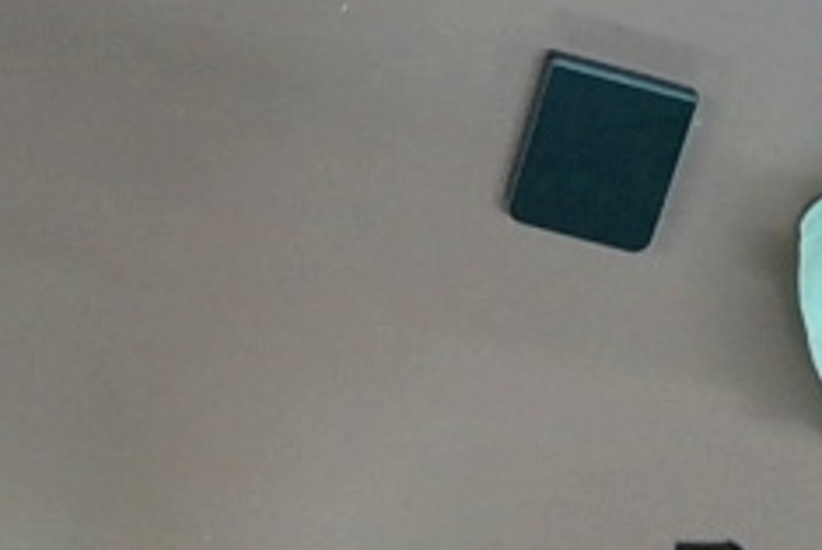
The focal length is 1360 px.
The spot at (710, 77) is 0.0 cm above the table.
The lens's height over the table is 62.8 cm.
